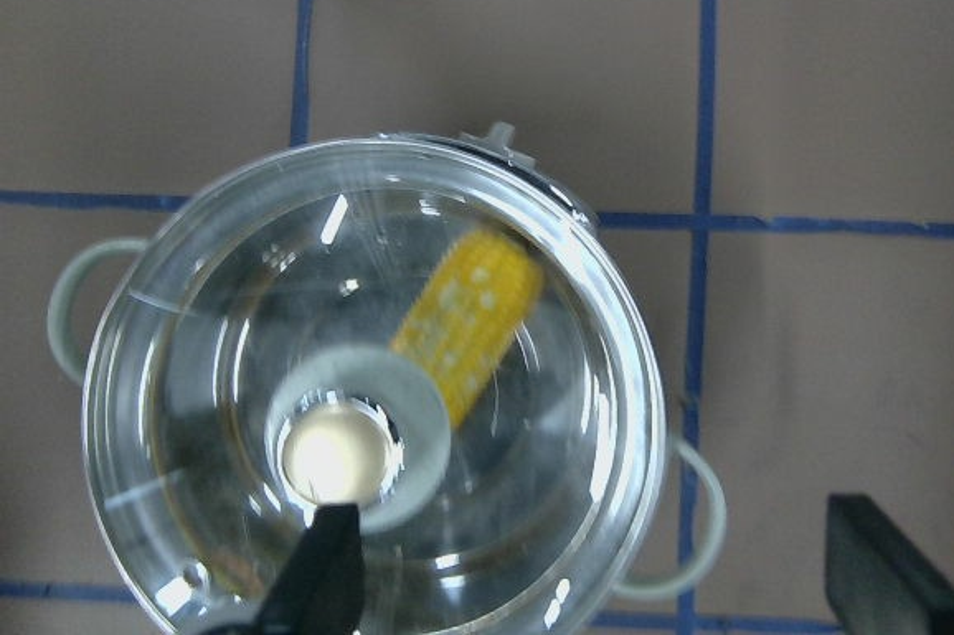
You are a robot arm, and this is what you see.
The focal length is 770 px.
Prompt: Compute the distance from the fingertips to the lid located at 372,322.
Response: 10.9 in.

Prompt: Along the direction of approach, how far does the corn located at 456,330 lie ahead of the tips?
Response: 7.9 in.

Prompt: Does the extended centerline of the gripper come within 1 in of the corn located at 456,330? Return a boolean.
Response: False

